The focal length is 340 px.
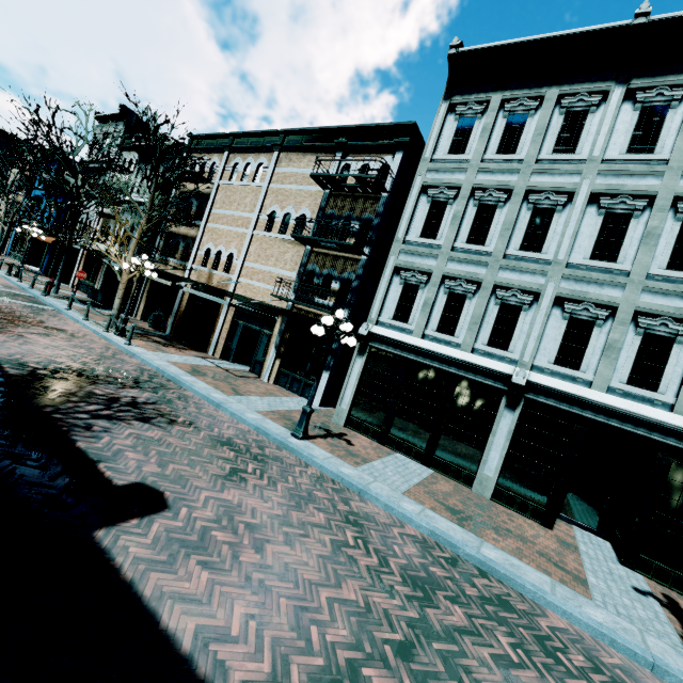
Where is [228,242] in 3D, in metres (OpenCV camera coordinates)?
(-6.05, -5.31, 18.36)

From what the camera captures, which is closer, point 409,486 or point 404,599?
point 404,599

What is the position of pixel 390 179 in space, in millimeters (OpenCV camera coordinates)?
(1958, -6521, 13773)

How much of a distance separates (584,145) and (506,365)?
6.74 metres

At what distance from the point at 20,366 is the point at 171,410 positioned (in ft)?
12.0

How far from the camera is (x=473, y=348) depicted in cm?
1050

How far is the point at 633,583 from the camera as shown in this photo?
285 inches

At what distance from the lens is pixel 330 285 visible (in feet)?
48.7

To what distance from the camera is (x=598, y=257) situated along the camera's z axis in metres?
9.27

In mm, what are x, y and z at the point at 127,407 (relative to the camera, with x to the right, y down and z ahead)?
(-5012, 1538, 8000)

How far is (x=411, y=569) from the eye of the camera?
542 cm

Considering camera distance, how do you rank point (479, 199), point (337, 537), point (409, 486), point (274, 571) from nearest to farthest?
point (274, 571), point (337, 537), point (409, 486), point (479, 199)

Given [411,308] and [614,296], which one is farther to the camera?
[411,308]

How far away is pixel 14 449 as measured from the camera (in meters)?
5.11

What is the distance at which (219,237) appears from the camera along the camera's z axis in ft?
61.8

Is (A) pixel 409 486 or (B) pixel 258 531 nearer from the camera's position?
(B) pixel 258 531

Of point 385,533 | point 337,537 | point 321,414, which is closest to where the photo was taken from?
point 337,537

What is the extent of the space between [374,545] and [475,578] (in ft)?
5.89

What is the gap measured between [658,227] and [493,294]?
4.06 meters

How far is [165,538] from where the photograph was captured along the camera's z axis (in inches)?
172

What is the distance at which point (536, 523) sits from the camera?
8961 millimetres

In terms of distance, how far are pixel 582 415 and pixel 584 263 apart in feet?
13.5

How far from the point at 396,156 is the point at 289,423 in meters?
11.2
